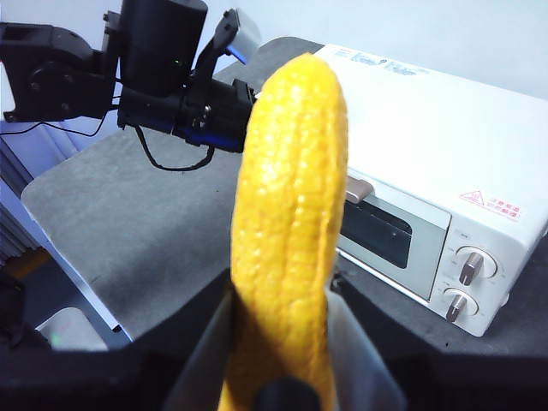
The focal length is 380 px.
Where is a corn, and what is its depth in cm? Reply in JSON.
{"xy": [289, 193], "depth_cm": 10.7}
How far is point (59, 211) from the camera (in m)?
0.702
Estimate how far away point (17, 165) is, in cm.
128.4
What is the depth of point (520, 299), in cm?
48.9
